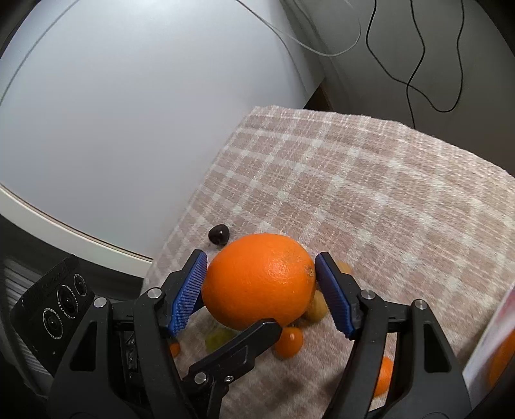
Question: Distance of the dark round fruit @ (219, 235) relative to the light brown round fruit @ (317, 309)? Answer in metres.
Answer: Roughly 0.135 meters in a straight line.

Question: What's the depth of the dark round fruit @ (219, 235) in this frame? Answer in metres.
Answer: The depth is 0.223 meters.

